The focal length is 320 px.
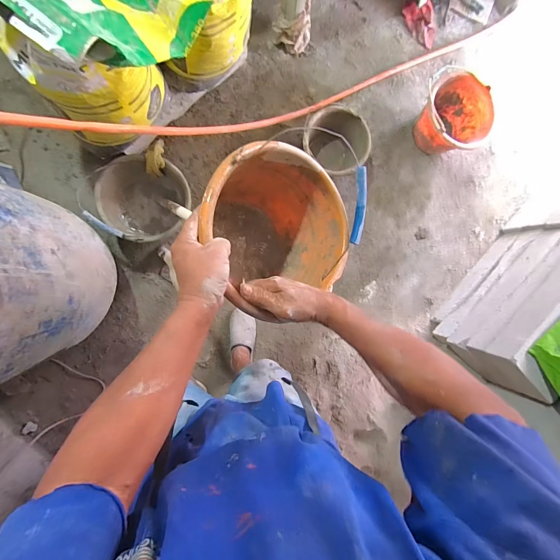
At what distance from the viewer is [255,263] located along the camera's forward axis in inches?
25.74

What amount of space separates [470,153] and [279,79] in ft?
2.846

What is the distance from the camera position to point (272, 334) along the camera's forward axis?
50.34 inches

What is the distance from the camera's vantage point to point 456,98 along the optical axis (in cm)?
125.2

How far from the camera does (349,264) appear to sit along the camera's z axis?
1313mm

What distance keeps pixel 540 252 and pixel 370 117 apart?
825 millimetres

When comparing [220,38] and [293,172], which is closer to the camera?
[293,172]

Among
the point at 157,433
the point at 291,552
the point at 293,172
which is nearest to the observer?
the point at 291,552

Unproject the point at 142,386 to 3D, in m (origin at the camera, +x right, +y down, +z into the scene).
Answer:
(-0.141, 0.108, 0.322)

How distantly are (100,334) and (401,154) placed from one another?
1417 mm

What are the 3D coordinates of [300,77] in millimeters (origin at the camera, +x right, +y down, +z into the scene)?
(82, -816, 1270)

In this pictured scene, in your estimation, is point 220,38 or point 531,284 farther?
point 531,284

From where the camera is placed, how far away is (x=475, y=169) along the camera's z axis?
4.519ft

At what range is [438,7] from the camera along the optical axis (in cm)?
131.1

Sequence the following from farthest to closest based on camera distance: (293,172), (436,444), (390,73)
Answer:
(390,73) → (293,172) → (436,444)

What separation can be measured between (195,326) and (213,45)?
880 mm

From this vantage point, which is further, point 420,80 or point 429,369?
point 420,80

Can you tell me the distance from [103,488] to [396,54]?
1648 millimetres

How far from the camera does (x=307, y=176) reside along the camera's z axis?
0.558 m

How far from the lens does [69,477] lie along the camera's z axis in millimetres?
274

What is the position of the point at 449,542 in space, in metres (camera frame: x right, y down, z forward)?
(0.109, 0.169, 0.203)

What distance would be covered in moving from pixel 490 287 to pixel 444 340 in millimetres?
271

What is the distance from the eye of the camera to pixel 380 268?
1.340 meters
